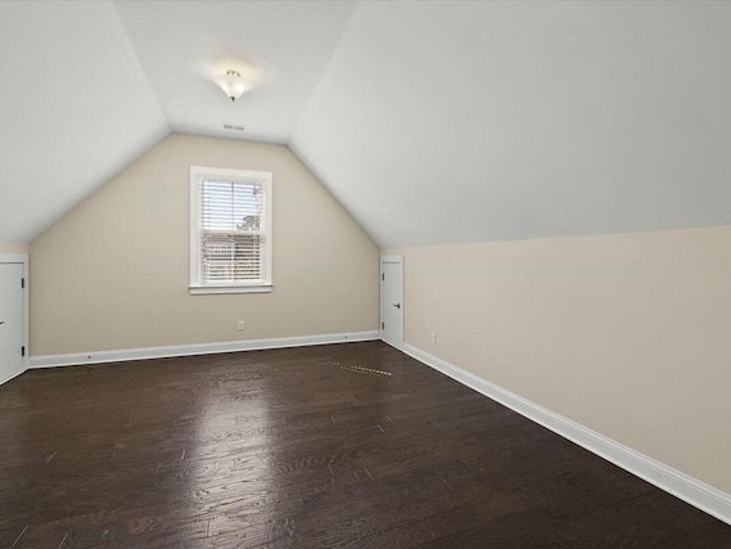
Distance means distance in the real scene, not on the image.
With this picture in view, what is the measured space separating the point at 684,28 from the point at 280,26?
2.15 metres

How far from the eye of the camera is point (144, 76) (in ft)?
9.57

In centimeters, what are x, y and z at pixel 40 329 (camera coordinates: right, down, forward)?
(-355, 60, 392)

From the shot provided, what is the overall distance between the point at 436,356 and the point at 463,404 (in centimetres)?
102

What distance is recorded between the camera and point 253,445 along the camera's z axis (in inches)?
90.9

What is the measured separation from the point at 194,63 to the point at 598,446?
3.88 meters

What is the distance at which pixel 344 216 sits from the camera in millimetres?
5137

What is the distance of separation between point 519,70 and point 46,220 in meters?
4.48

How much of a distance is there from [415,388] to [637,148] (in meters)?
2.48

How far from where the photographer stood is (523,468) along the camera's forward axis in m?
2.03

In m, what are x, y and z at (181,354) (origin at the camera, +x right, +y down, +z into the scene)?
(-2.27, 0.98, 4.44)

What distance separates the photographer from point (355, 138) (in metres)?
3.37

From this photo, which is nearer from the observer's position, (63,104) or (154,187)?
(63,104)

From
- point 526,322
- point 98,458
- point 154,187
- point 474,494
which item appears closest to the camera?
point 474,494

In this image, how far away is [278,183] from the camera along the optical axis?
4.79 metres

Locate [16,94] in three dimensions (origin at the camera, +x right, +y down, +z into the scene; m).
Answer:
(-1.97, -1.01, 2.03)

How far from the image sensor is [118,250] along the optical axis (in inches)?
165

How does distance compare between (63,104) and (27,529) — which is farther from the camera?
(63,104)

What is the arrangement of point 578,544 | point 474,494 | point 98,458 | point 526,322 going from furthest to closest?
point 526,322, point 98,458, point 474,494, point 578,544

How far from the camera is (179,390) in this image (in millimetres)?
3282

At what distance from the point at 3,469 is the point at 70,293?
2512mm

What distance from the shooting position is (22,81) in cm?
200

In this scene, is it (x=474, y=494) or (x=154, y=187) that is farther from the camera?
(x=154, y=187)
